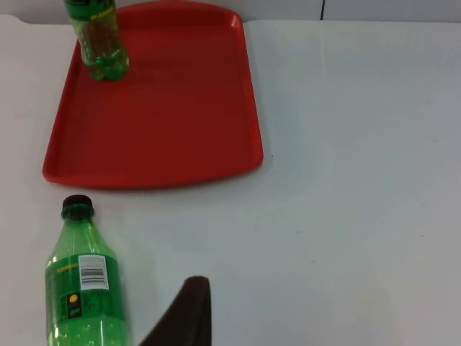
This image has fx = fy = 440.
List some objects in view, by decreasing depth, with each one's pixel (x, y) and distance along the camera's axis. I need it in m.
- red tray: [184, 111]; 0.589 m
- green soda bottle: [94, 22]; 0.570 m
- green soda bottle: [84, 305]; 0.360 m

